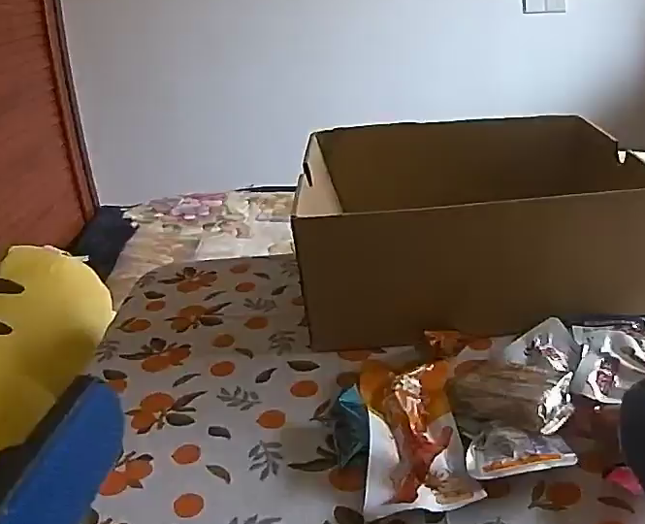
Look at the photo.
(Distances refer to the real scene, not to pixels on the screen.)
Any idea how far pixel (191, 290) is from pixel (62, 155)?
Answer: approx. 0.80 metres
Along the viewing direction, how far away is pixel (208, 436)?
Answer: approx. 0.41 metres
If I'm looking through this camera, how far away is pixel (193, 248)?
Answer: approx. 1.24 metres
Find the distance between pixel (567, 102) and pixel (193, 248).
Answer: approx. 1.66 metres
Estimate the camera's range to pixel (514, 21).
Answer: approx. 2.03 metres
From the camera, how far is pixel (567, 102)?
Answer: approx. 2.16 metres
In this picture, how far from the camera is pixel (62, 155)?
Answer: approx. 1.22 metres
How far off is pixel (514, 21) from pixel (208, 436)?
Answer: approx. 2.08 metres
